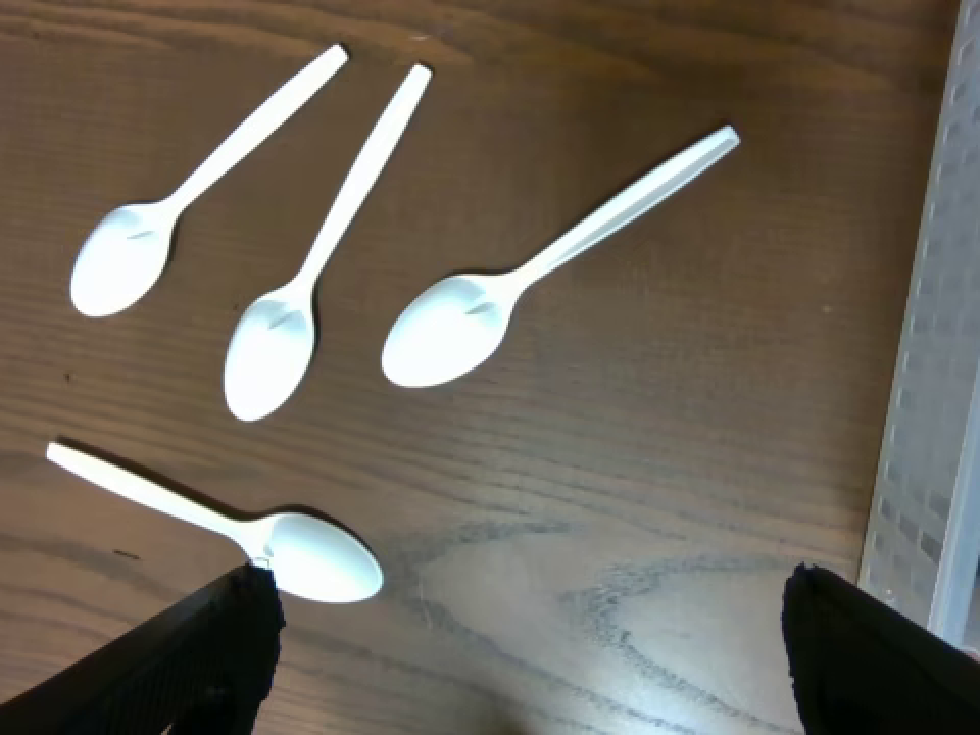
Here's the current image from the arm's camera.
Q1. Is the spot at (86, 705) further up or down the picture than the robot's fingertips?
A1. down

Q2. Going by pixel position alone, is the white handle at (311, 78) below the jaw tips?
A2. no

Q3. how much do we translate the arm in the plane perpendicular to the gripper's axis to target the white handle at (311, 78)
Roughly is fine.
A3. left by 0.09 meters / up by 0.06 meters

